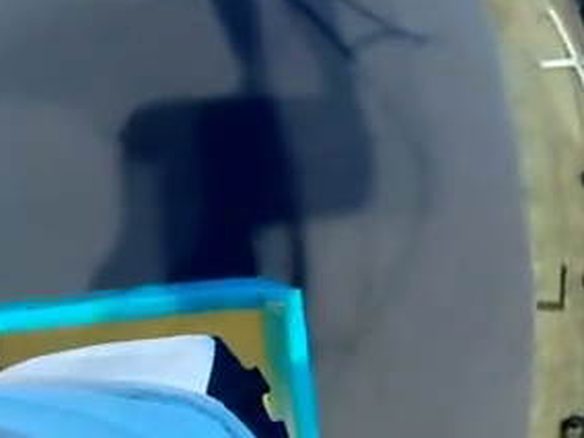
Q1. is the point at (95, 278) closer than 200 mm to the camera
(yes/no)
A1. No

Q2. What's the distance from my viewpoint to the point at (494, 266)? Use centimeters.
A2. 33.5 cm

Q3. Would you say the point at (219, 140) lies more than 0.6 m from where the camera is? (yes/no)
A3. No

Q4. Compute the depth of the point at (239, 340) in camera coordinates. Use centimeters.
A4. 29.4 cm

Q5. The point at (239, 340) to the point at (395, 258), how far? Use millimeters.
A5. 132 mm

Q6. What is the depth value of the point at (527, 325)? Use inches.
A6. 13.2 in

